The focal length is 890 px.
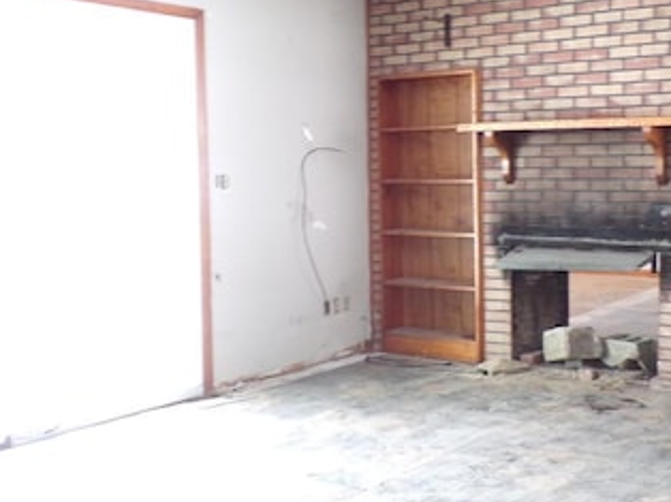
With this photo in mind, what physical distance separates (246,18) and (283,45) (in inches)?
12.9

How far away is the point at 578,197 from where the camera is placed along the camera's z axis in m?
5.50

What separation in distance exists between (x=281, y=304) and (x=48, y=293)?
1.59m

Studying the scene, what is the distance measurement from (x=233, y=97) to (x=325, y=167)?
902 mm

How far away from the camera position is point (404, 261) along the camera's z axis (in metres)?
6.55

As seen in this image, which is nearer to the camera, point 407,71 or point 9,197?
point 9,197

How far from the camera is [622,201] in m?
5.30

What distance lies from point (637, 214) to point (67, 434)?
3377 mm

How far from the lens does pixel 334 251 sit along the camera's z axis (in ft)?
20.4

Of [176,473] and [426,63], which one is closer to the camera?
[176,473]

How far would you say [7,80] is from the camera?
4.45 m

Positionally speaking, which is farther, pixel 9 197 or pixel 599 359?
pixel 599 359

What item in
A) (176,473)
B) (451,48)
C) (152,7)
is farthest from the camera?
(451,48)

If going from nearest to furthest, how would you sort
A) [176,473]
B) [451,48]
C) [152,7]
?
[176,473], [152,7], [451,48]

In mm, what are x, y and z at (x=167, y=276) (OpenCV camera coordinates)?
(-913, 139, 5188)

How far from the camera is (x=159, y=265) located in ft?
16.9

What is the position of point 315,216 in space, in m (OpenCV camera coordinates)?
(-0.12, -0.23, 6.02)

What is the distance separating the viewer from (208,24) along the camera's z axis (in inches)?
208

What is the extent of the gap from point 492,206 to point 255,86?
1699 mm

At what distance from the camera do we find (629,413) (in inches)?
182

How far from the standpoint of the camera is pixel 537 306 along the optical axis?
19.9 ft

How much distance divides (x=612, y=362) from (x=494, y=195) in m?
1.33

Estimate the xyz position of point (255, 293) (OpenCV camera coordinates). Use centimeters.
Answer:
(-48, 26, 568)
